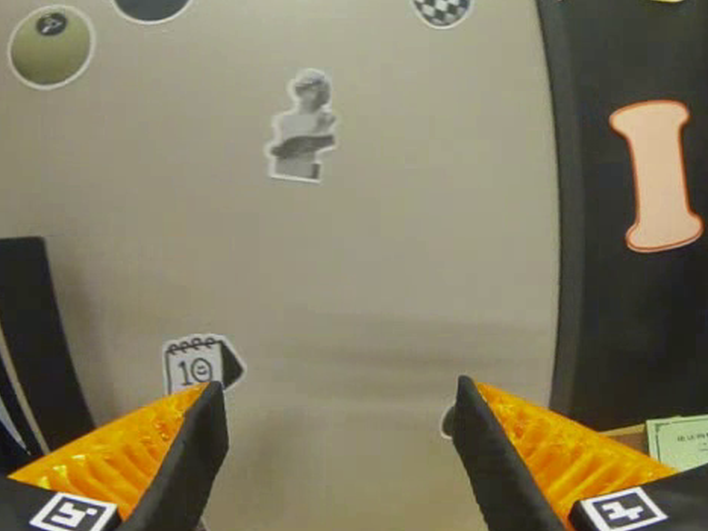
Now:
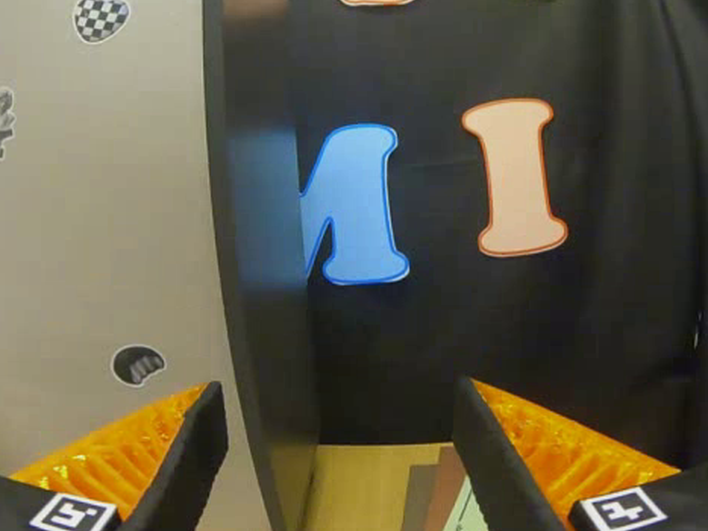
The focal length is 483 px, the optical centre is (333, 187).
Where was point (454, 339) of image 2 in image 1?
[606, 327]
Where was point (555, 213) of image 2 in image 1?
[693, 209]
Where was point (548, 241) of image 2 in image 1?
[686, 237]
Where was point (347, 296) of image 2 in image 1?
hidden
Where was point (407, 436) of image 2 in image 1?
hidden
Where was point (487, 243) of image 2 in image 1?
[634, 239]
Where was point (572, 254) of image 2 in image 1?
[702, 247]
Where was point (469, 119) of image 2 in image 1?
[617, 119]
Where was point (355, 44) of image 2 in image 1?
hidden
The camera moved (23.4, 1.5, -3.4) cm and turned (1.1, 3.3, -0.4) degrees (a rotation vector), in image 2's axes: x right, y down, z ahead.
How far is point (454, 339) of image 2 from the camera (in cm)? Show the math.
Match in image 1: (606, 327)
Lens distortion: too large to triangulate
Estimated depth ≈ 80.7 cm
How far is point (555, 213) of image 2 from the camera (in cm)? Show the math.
Match in image 1: (693, 209)
Lens distortion: too large to triangulate
Estimated depth ≈ 80.1 cm
